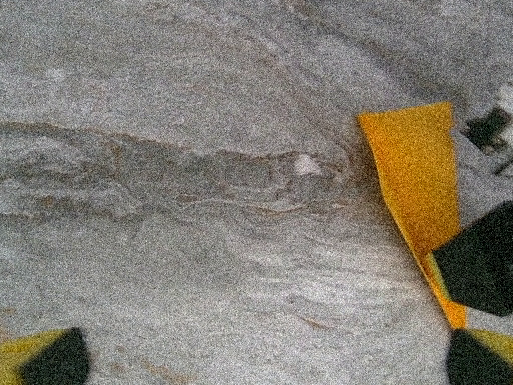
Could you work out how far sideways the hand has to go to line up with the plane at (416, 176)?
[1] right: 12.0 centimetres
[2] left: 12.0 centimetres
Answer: [1] right: 12.0 centimetres
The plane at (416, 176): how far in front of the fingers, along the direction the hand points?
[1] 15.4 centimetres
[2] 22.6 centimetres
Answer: [2] 22.6 centimetres
